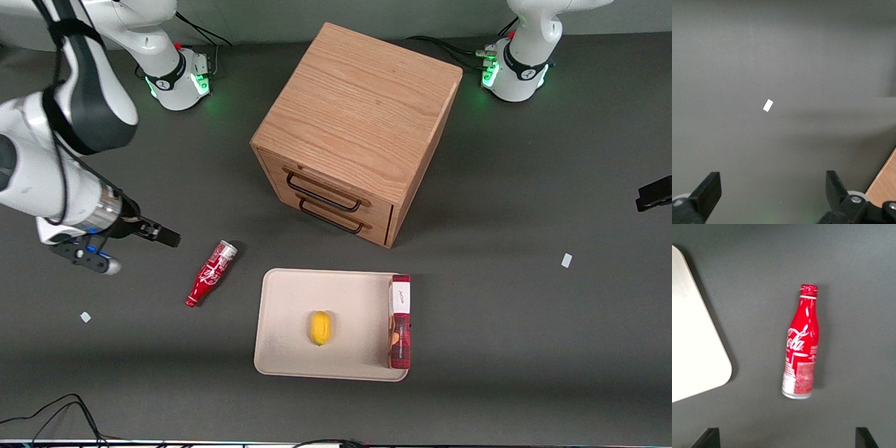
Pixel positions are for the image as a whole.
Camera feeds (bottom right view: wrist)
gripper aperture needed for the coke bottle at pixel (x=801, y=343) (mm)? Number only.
49
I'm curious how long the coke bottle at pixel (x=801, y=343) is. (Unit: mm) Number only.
183
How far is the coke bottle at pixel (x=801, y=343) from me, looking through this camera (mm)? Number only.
355
